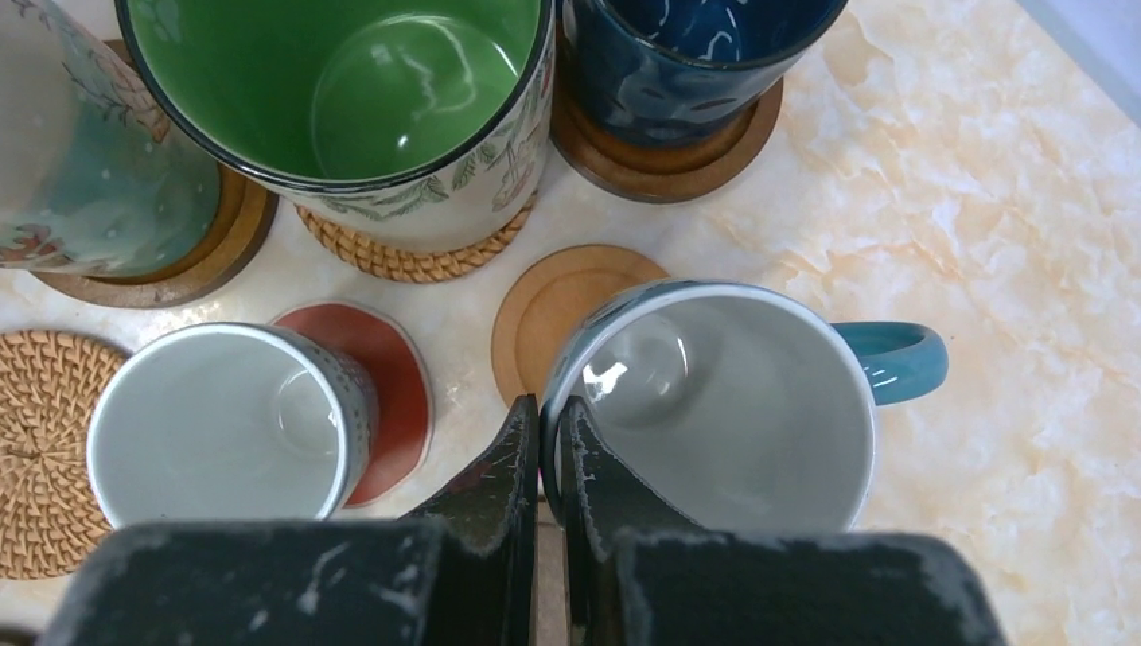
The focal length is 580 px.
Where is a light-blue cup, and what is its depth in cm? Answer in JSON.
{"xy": [731, 389], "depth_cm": 18.4}
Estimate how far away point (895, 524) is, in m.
0.27
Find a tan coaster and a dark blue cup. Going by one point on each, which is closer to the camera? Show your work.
Tan coaster: pixel (57, 366), depth: about 23.4 cm
Dark blue cup: pixel (676, 61), depth: about 16.7 cm
Depths: 16.7 < 23.4
Closer: dark blue cup
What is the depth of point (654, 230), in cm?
26.1
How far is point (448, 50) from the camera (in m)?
0.24
